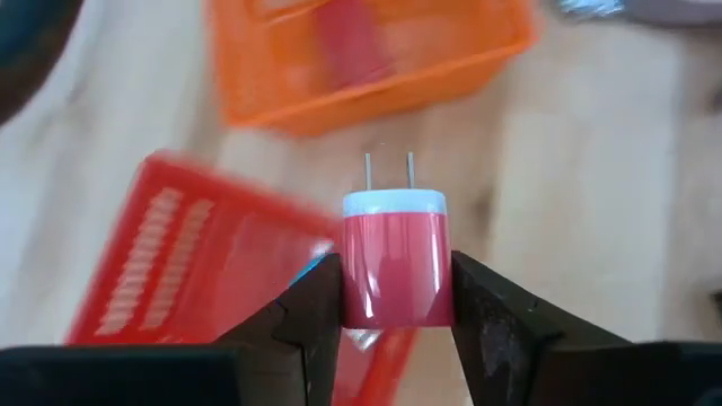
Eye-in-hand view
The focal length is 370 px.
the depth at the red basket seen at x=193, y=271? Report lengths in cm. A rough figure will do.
Around 23 cm.
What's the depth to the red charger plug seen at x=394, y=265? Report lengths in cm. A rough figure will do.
Around 9 cm.
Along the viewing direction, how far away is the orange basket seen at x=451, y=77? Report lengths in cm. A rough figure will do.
Around 18 cm.
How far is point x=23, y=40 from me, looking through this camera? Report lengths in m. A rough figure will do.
Around 0.28 m.
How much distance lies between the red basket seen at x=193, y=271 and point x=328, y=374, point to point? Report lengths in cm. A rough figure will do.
Around 18 cm.
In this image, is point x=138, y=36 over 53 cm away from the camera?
No.
